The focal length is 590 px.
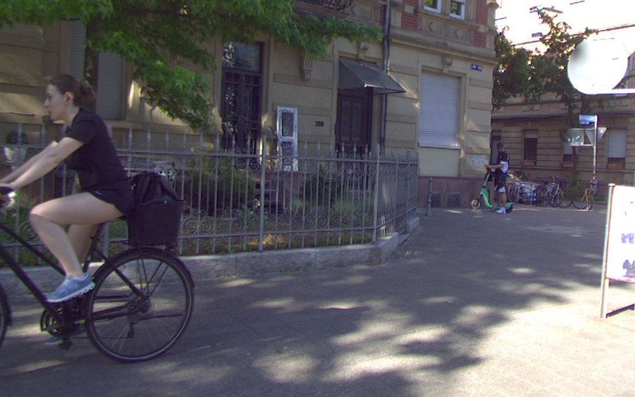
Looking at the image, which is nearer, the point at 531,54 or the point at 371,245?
the point at 371,245

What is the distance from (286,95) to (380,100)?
2771mm

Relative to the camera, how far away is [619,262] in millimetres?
5526

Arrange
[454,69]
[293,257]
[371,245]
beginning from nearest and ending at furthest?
1. [293,257]
2. [371,245]
3. [454,69]

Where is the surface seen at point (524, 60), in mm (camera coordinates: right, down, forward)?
(8152, -5230, 22606)

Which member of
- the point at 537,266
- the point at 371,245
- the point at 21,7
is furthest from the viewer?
the point at 537,266

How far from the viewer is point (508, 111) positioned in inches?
1456

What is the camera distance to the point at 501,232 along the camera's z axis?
1092 cm

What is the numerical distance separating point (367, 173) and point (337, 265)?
1169mm

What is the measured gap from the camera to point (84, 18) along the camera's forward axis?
211 inches

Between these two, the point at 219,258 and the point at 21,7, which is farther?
the point at 219,258

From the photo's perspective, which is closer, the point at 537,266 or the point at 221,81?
the point at 537,266

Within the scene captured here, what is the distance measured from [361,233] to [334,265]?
147cm

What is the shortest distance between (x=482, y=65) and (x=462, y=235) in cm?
808

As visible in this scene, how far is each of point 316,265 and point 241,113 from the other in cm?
667

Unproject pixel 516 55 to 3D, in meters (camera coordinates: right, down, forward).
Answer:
(7.83, -5.42, 22.57)

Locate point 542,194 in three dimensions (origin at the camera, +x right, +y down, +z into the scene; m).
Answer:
(8.17, -0.14, 20.89)

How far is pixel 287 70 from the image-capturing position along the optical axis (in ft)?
43.5

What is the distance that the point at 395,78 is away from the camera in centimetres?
1424

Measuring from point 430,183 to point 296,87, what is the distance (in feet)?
14.9

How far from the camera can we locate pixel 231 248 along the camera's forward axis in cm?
632

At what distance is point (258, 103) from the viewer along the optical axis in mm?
13062

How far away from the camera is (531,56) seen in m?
22.8
